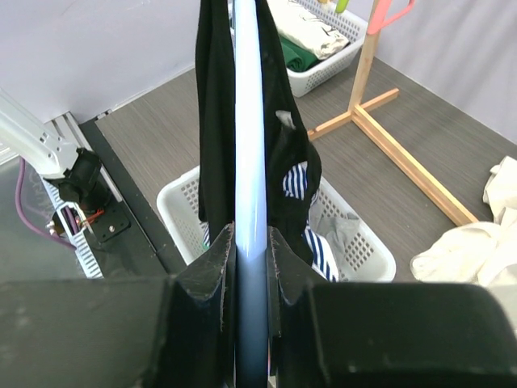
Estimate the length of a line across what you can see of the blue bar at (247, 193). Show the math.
Actual size: about 1.1 cm
Edge pixels: (236, 194), (265, 193)
Size in pixels = sqrt((265 - 236)^2 + (194 - 193)^2) = 29 px
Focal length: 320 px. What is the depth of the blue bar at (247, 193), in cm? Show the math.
Distance = focal length * actual size / size in pixels = 320 * 1.1 / 29 = 12.1 cm
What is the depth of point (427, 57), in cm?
73.6
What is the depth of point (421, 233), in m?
0.597
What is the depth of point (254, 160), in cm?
12.1
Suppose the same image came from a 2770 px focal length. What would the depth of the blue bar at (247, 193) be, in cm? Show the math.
Distance = focal length * actual size / size in pixels = 2770 * 1.1 / 29 = 105.1 cm
